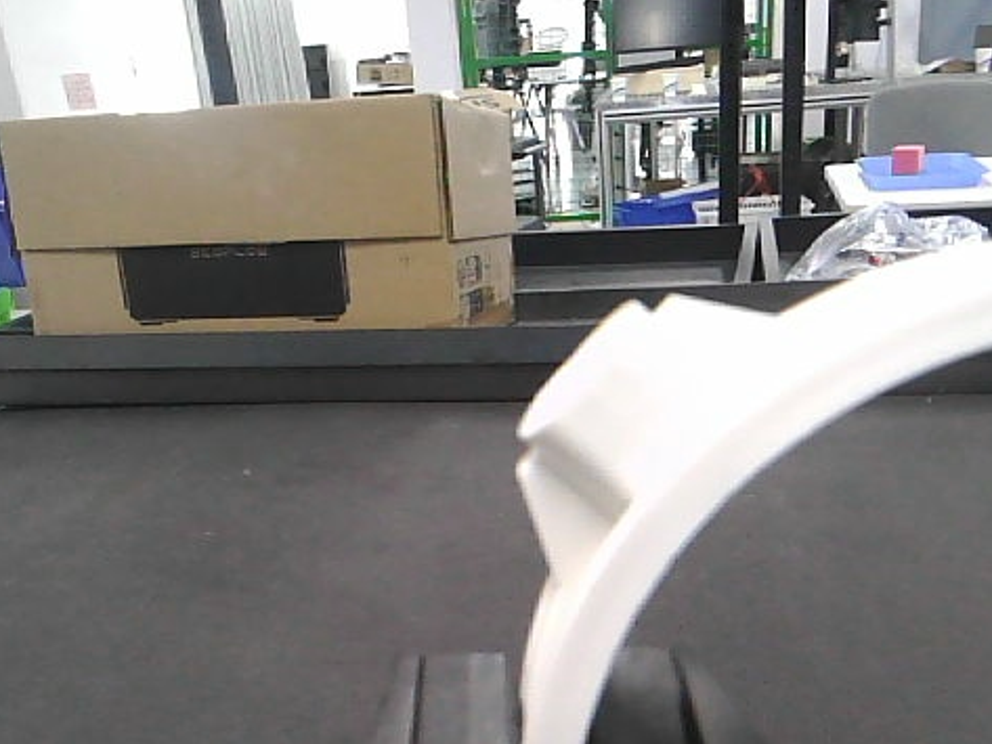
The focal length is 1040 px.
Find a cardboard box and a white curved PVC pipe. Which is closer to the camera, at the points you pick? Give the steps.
Cardboard box: pixel (290, 216), depth ≈ 102.9 cm
White curved PVC pipe: pixel (682, 397), depth ≈ 8.5 cm
Compare the depths: 8.5 < 102.9
Closer: white curved PVC pipe
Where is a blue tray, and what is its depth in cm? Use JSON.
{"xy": [949, 170], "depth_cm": 214.3}
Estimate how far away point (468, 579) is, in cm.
71.7
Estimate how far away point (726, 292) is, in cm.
113.8
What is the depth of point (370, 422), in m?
1.012
